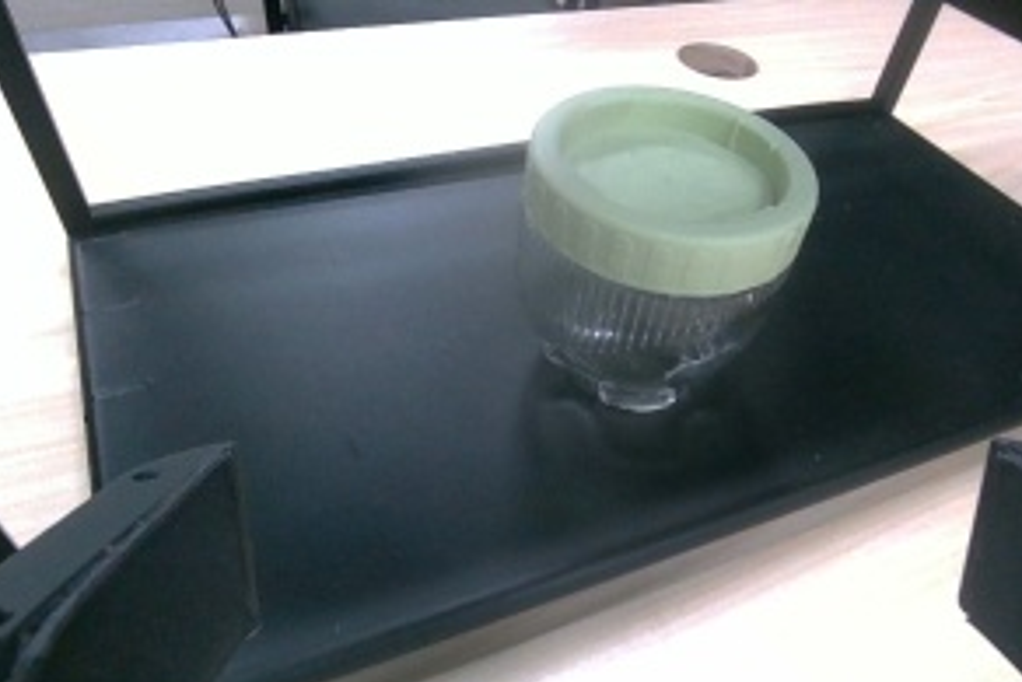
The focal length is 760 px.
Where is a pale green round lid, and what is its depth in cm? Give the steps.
Position in the image: (670, 194)
Opposite edges: (530, 157), (805, 226)
Span in the image = √((805 - 530)² + (226 - 157)²) = 284 px
Actual span ≈ 7.3 cm
Distance = focal length × actual span / span in the image = 760 × 7.3 / 284 = 19.5 cm
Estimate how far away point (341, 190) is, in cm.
30.5
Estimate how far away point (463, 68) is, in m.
0.41
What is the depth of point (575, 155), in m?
0.22
